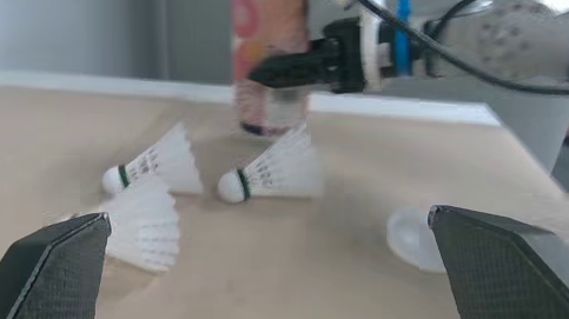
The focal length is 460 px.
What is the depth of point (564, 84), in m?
0.310
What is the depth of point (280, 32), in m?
0.395
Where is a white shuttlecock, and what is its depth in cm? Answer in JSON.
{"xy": [169, 159], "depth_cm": 36.6}
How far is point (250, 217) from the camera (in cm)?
34.4
